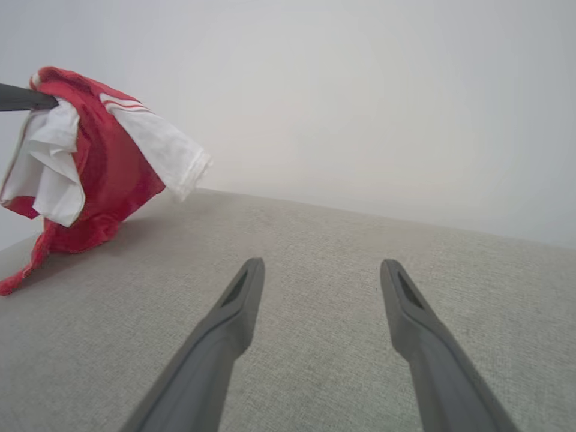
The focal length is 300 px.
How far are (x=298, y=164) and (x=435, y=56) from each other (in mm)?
320

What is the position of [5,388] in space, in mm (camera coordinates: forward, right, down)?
(237, -218, 133)

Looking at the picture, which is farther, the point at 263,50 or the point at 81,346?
the point at 263,50

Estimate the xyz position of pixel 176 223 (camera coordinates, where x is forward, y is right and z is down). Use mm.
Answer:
(436, -156, 11)

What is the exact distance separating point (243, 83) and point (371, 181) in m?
0.33

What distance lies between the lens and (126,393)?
211 mm

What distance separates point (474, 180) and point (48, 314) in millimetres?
584

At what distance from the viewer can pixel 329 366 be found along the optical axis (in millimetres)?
200

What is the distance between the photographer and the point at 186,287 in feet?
0.98

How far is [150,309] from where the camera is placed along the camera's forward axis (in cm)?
27.8

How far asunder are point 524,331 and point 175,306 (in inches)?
11.08

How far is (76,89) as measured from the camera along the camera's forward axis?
32.3 cm

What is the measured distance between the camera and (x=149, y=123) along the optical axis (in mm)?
341

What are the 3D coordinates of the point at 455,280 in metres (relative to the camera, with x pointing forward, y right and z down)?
(0.251, 0.148, 0.058)

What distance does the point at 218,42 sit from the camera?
1.978ft

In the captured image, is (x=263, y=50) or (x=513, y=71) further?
(x=263, y=50)

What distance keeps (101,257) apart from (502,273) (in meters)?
0.44

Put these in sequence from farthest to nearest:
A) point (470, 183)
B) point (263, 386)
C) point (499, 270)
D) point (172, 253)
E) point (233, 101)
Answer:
1. point (233, 101)
2. point (470, 183)
3. point (172, 253)
4. point (499, 270)
5. point (263, 386)

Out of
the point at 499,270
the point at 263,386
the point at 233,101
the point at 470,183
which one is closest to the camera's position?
the point at 263,386

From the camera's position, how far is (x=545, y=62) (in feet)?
1.16

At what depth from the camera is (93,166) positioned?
1.151ft

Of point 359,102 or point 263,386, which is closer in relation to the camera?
point 263,386

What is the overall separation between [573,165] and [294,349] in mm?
470
